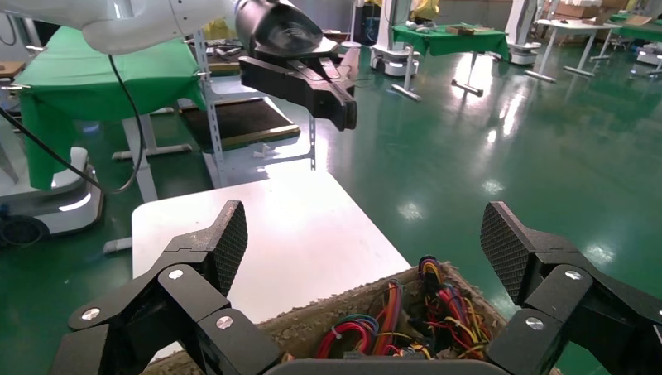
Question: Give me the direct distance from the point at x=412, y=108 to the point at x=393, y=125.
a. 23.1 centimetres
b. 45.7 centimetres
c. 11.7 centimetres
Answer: b

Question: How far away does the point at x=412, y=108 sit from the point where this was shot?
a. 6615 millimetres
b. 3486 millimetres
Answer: b

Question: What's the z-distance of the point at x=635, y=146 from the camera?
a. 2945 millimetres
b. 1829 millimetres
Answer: a

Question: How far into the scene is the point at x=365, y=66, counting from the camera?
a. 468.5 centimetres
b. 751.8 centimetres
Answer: a

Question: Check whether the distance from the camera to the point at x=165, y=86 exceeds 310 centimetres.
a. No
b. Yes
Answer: a

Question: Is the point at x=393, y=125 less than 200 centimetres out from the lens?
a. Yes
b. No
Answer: b

